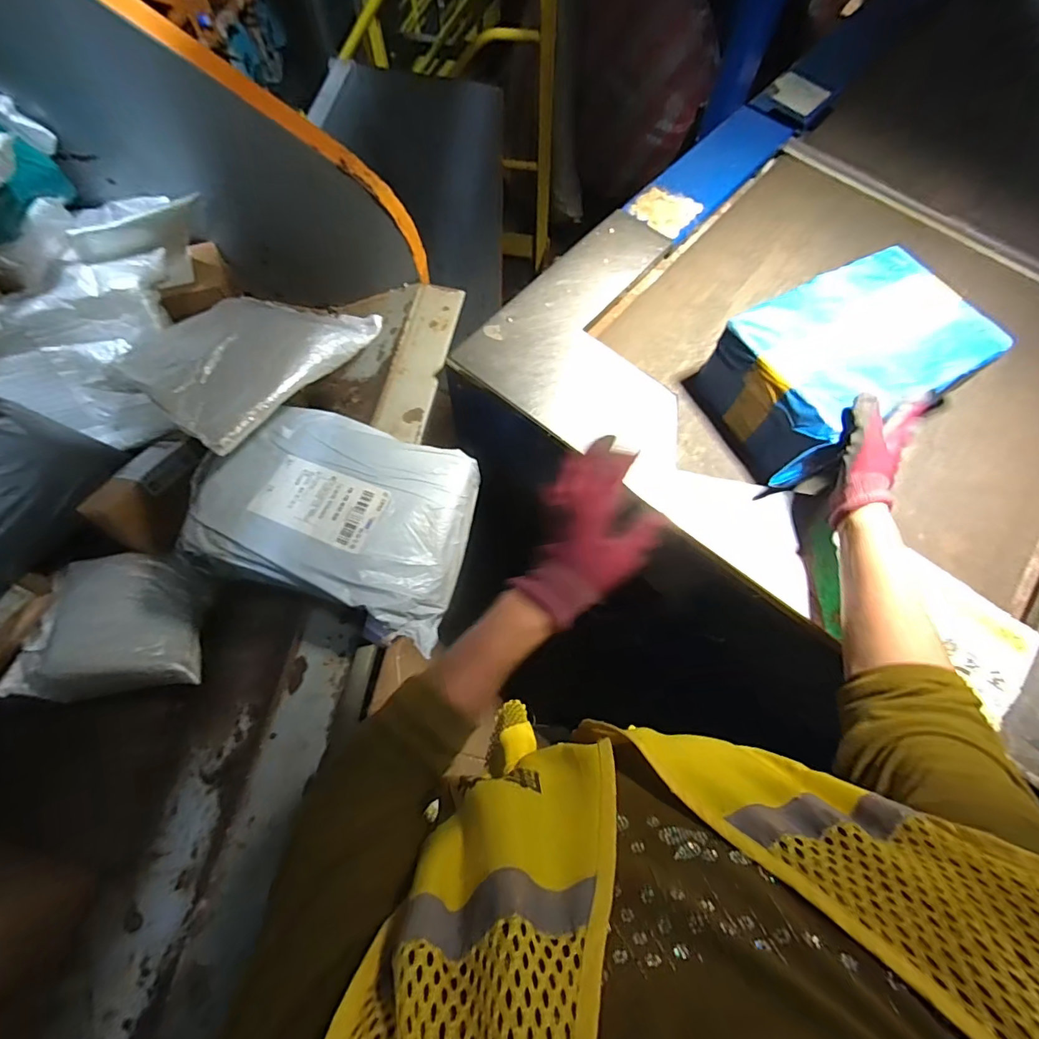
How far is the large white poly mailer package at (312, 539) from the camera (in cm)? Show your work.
Edges: (196, 477), (463, 559)
Actual size ≈ 31.0 cm
Apparent size = √((463 - 196)² + (559 - 477)²) = 279 px
Focal length ≈ 480 px
Depth = focal length · actual size / apparent size = 480 · 31.0 / 279 = 53.3 cm
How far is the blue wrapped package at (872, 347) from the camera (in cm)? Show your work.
Edges: (720, 436), (952, 289)
Actual size ≈ 34.7 cm
Apparent size = √((952 - 720)² + (436 - 289)²) = 275 px
Depth = focal length · actual size / apparent size = 480 · 34.7 / 275 = 60.6 cm
